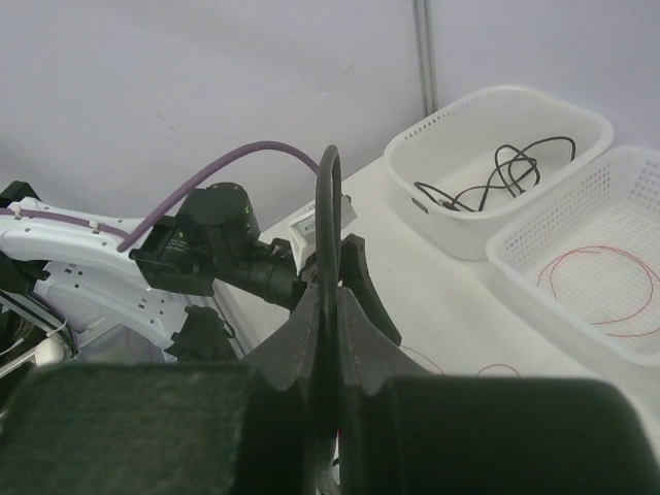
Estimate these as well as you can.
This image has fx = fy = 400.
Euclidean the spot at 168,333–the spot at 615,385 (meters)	0.629
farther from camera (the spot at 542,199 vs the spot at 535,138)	spot at 535,138
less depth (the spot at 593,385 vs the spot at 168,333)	spot at 593,385
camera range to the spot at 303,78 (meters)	0.840
